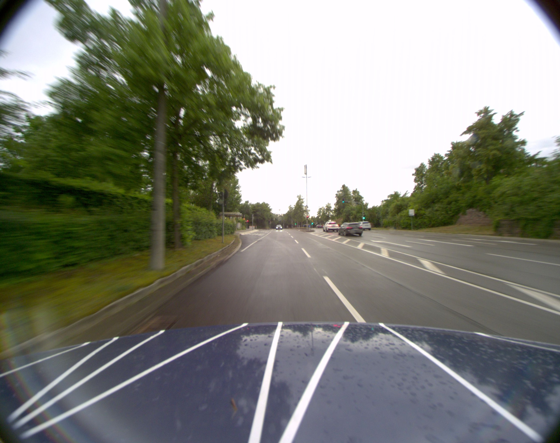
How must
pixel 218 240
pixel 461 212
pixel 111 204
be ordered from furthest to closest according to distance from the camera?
pixel 461 212 → pixel 218 240 → pixel 111 204

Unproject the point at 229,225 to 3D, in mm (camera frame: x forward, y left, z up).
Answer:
(16352, 4312, -158)

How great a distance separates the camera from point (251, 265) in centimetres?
762

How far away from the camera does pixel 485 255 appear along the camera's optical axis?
8.94 metres

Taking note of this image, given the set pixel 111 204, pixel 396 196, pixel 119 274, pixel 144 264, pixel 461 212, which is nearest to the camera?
pixel 119 274

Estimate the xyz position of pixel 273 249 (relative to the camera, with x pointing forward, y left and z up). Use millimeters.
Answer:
(12320, 500, -1579)

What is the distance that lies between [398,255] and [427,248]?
3517 millimetres

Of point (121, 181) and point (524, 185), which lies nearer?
point (121, 181)

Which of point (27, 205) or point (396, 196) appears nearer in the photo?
point (27, 205)

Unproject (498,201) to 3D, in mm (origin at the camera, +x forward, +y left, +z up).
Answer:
(15959, -17608, 1809)

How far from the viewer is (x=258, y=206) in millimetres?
72331

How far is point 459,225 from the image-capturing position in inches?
890

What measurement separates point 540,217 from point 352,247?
38.9ft

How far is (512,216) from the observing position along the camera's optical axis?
14327 mm

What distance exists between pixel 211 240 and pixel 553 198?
2066cm

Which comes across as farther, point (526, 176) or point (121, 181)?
point (526, 176)

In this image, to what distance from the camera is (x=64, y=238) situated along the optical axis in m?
3.93

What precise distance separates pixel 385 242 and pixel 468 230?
10.9 meters

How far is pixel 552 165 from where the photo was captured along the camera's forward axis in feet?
49.8

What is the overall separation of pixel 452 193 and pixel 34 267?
1297 inches

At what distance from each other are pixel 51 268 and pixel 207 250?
504 centimetres

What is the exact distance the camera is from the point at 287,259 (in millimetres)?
8768

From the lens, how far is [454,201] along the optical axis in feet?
77.4
